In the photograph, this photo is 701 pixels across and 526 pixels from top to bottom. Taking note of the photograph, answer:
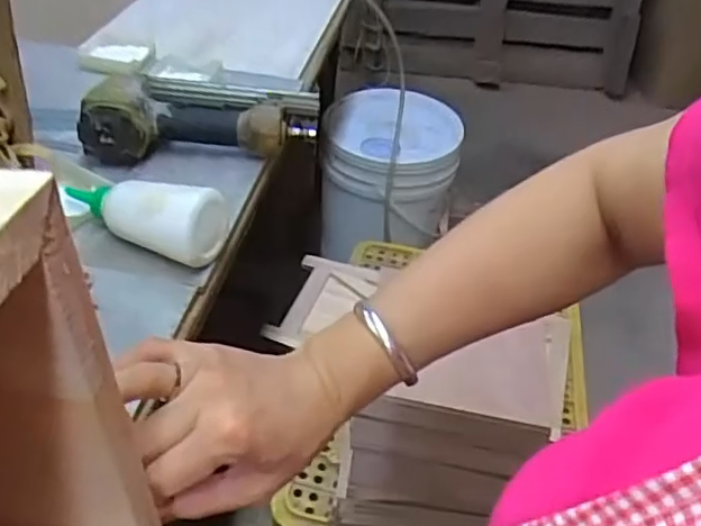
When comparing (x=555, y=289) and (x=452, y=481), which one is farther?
(x=452, y=481)

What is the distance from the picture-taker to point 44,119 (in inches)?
28.72

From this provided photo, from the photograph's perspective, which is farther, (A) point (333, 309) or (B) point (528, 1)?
(B) point (528, 1)

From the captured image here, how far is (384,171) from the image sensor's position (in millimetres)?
1318

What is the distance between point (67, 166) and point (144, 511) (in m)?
0.405

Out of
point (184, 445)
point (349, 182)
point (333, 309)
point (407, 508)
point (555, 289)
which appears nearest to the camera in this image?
point (184, 445)

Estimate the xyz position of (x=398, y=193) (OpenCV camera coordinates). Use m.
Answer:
(0.096, -0.138, 1.346)

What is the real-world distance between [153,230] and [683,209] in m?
0.396

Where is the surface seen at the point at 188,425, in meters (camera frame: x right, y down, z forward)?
(-0.085, 0.085, 0.352)

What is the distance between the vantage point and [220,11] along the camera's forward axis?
1.226 metres

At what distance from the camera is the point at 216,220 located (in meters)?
0.561

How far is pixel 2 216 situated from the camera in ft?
0.629

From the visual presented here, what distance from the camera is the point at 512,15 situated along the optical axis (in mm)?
2500

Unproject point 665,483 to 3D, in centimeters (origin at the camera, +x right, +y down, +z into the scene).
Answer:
(7.2, 5.1, 15.4)

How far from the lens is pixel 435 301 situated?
1.289ft

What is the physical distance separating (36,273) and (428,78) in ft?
7.854

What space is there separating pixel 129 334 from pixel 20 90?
25.8 cm

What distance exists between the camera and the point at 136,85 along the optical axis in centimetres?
67.0

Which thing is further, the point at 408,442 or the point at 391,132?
the point at 391,132

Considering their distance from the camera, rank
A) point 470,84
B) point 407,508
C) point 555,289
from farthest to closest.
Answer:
point 470,84
point 407,508
point 555,289

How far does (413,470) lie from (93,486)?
16.96 inches

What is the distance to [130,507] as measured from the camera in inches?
12.13

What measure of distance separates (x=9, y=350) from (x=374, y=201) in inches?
45.49
